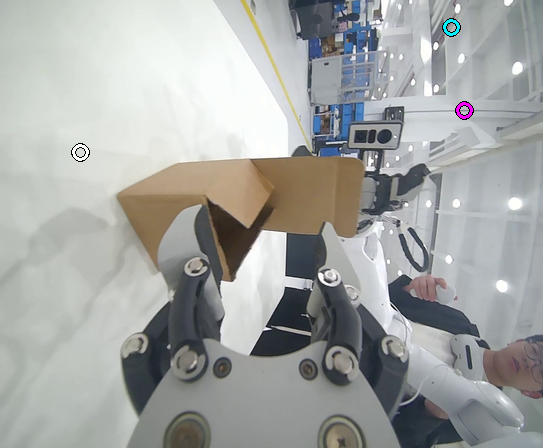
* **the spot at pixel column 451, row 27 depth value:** 191.3in
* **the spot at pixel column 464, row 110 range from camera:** 203.0in
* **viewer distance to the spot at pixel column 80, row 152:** 5.0in
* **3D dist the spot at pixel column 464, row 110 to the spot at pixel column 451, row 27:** 94.6in
